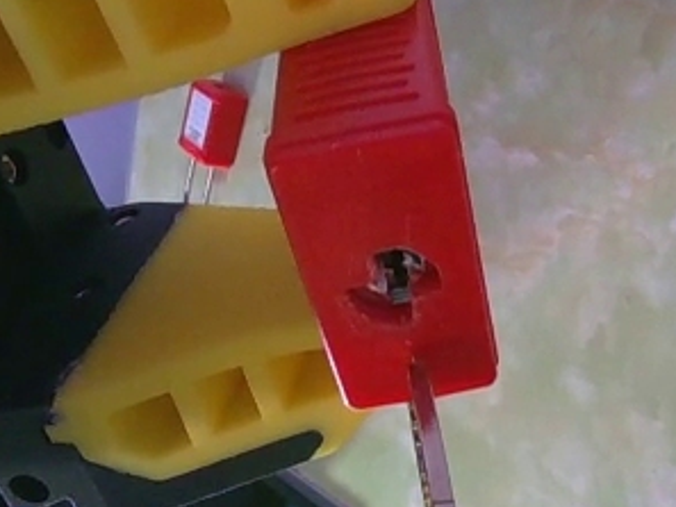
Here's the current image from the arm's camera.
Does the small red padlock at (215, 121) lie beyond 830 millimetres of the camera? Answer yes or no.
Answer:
No.
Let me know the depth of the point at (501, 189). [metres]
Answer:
Approximately 0.371 metres.
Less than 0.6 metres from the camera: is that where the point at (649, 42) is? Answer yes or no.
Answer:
Yes.
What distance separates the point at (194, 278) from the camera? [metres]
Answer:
Roughly 0.148 metres from the viewpoint.
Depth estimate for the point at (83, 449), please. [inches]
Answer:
The depth is 5.2 inches.
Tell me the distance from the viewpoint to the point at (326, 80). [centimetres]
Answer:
I'd say 10.2 centimetres.
